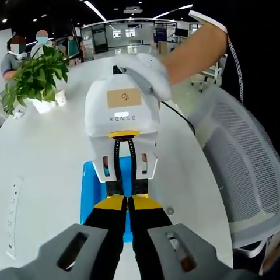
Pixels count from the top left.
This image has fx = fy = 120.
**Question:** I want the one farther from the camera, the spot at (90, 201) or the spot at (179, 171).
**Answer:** the spot at (179, 171)

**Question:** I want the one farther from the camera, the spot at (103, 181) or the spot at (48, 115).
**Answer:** the spot at (48, 115)

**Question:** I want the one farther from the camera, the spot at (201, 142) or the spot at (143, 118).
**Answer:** the spot at (201, 142)

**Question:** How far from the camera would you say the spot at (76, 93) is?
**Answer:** 59.4cm

